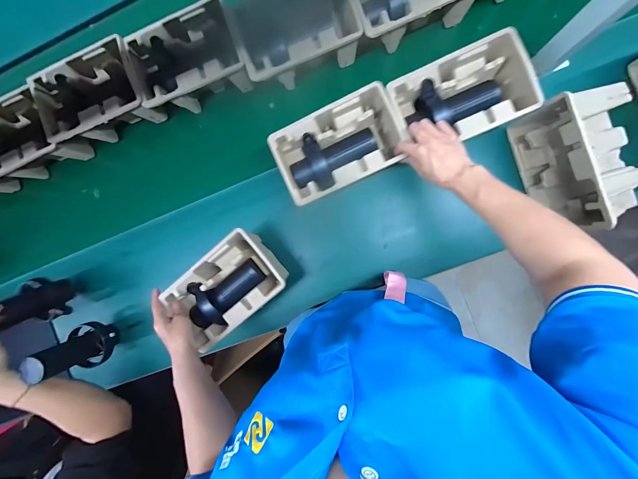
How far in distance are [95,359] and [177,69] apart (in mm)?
651

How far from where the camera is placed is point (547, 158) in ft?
1.733

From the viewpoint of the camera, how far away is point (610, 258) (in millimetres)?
269

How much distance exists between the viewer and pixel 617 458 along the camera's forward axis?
142 millimetres

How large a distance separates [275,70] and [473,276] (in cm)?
117.6

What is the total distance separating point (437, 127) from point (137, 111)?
2.016 ft

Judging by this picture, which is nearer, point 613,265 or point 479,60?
point 613,265

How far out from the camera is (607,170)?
1.509ft

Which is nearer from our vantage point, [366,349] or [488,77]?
[366,349]

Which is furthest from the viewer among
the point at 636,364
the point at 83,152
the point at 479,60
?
the point at 83,152

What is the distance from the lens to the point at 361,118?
1.647ft

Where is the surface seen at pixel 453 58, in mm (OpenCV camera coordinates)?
(233, -313, 479)

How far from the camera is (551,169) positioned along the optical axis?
520mm

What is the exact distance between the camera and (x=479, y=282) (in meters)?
1.232

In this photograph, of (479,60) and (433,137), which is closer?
(433,137)

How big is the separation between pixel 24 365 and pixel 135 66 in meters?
0.606

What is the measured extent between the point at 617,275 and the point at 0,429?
120.9 centimetres

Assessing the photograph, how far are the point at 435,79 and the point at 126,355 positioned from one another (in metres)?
0.919

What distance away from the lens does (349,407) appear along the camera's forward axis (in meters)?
0.206

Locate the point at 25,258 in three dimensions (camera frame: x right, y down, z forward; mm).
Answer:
(-850, 56, 802)

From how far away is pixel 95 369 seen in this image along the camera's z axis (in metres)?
0.666

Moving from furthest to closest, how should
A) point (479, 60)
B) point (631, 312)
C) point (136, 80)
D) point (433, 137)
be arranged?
point (136, 80) > point (479, 60) > point (433, 137) > point (631, 312)

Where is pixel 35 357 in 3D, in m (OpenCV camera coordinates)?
(-0.526, 0.218, 0.514)
